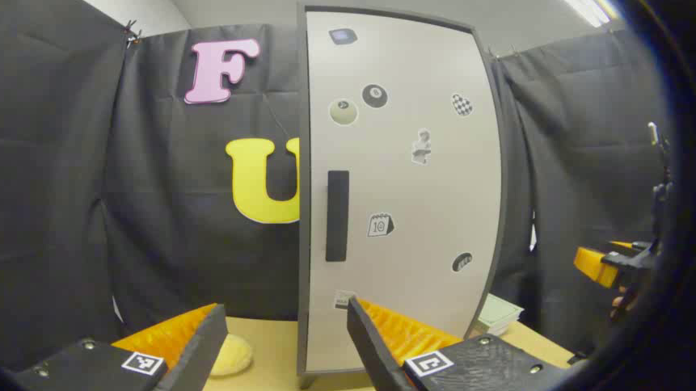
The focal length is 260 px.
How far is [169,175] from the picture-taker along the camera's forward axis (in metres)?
0.73

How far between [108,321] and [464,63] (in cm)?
140.9

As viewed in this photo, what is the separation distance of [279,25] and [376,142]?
3.156 ft

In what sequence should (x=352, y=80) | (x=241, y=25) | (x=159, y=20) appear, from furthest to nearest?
(x=159, y=20), (x=241, y=25), (x=352, y=80)

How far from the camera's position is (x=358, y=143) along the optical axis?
0.40 meters

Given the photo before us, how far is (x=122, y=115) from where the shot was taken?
2.183ft

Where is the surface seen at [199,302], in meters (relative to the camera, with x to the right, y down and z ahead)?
(-0.512, 0.464, 0.758)

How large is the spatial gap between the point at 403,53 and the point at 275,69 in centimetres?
65.7

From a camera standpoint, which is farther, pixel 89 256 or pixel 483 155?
pixel 89 256

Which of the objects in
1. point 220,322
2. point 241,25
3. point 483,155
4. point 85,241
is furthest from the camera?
point 241,25

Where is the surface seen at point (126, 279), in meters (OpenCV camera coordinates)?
(-0.815, 0.400, 0.673)

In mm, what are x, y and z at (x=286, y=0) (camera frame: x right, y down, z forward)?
(-431, -2055, 1705)

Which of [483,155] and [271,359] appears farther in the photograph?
[271,359]

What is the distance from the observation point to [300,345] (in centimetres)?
39.9

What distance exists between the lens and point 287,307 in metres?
0.82

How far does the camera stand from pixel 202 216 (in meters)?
0.76

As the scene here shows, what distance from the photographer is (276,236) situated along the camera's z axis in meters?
0.81

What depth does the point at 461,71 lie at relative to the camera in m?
0.44

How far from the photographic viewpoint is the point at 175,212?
0.74m

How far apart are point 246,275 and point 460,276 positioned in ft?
2.17

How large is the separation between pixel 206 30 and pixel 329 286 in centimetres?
122.1

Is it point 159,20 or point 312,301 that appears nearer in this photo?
point 312,301

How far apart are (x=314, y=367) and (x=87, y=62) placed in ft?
4.35
